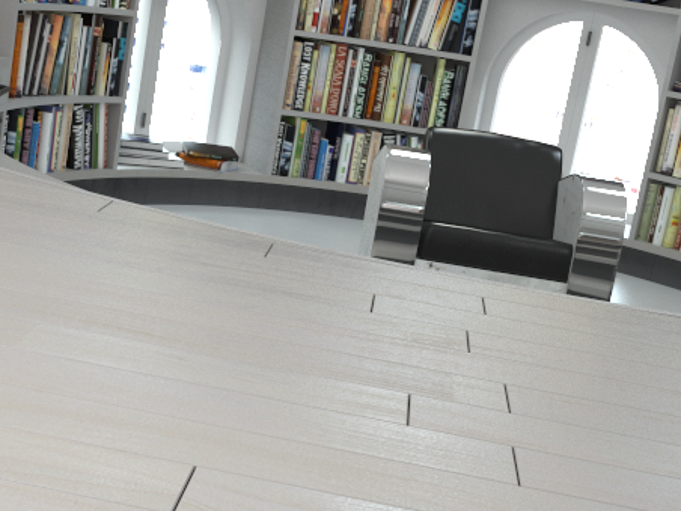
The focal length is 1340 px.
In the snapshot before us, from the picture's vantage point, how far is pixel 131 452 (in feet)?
4.51

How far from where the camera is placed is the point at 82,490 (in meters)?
1.26

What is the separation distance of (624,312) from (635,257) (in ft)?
14.0

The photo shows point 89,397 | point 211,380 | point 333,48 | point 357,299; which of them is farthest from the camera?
point 333,48

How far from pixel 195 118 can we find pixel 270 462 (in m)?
26.1

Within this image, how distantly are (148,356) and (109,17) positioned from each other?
4556mm

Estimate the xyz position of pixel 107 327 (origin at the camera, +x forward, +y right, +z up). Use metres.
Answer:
(1.79, -0.32, -0.10)

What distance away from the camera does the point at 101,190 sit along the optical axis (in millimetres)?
6055

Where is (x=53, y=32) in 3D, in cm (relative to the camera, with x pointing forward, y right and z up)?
(557, -121, 94)

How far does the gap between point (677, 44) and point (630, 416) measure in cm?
490

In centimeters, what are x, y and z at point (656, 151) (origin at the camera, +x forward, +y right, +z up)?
(655, 150, 50)

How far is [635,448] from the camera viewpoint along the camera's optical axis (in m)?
1.69

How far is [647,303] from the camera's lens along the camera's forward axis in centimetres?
605

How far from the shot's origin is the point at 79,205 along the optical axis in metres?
2.56

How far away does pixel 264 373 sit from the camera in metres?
1.72

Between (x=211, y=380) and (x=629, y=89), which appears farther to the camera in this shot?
(x=629, y=89)

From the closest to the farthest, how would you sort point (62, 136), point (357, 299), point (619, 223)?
point (357, 299) → point (619, 223) → point (62, 136)

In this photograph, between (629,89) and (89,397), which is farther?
(629,89)

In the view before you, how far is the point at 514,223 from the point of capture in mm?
4947

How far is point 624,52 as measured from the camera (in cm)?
3079

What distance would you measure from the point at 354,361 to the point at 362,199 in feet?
16.5

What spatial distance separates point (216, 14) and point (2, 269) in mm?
14930

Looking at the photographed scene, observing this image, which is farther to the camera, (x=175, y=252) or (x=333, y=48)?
(x=333, y=48)
